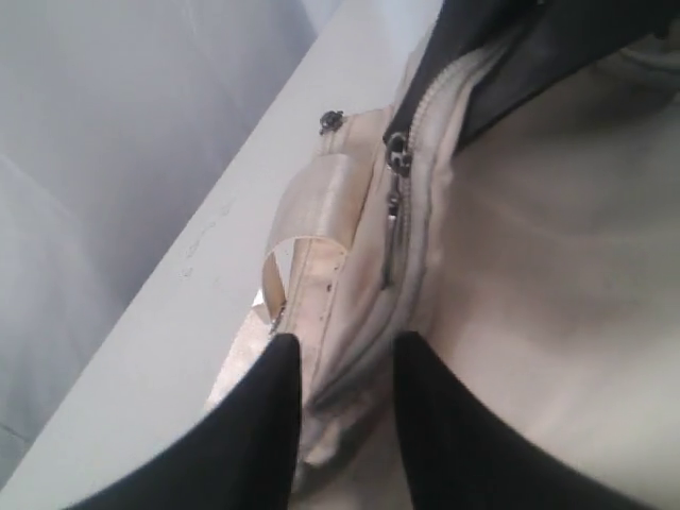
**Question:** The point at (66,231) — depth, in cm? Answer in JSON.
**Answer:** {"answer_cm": 46.4}

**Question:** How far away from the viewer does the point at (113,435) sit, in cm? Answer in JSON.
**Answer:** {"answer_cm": 35.4}

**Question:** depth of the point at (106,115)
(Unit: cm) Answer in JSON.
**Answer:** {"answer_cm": 48.6}

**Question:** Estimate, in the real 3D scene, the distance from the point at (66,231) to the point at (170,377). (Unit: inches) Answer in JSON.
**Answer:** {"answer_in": 7.3}

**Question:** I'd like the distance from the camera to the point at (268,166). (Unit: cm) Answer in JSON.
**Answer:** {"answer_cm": 49.6}

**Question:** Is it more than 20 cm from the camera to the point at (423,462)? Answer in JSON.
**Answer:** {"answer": false}

